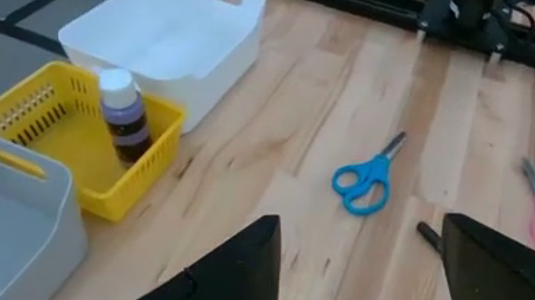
From the camera's view, does putting your hand on the right side of the bottle at pixel (120, 92) and pushing move the bottle at pixel (120, 92) toward the scissors at pixel (373, 170)?
no

If the two vertical halves of the frame changed places, would the scissors at pixel (373, 170) be found to the right of the centre line?
no

Treated as a south-up map, would the scissors at pixel (373, 170) lie to the north of the bottle at pixel (120, 92)?
yes

